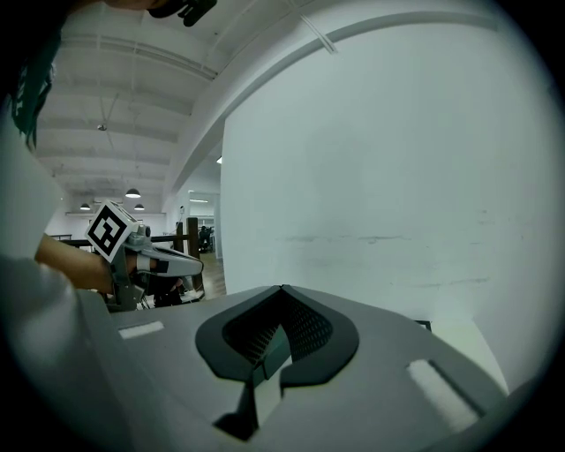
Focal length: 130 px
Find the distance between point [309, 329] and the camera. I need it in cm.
6.9 cm
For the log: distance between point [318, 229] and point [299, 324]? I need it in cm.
44.2 cm
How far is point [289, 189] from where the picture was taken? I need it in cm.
58.1 cm
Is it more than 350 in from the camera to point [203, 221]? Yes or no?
no
